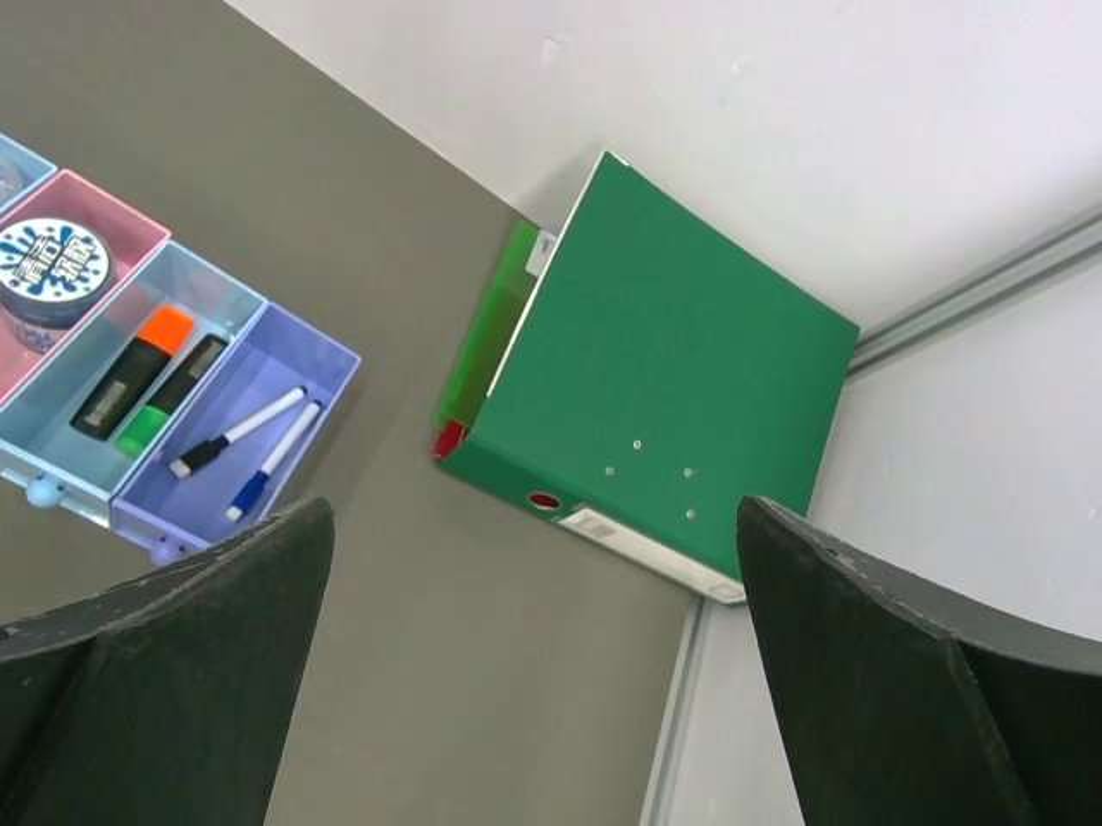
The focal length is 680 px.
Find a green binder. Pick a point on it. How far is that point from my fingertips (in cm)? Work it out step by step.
Where the fingertips would meet: pixel (533, 510), depth ~ 14.9 cm
Green binder: pixel (660, 386), depth ~ 57.0 cm
Ahead = object depth - fingertip depth = 57.0 - 14.9 = 42.1 cm
Right of the fingertips ~ 9.6 cm
Down from the fingertips ~ -4.8 cm
Straight-line distance = sqrt(ahead**2 + right**2 + down**2) = sqrt(42.1**2 + 9.6**2 + (-4.8)**2) = 43.4 cm
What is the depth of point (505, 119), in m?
0.63
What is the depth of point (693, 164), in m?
0.61
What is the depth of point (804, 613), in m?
0.11
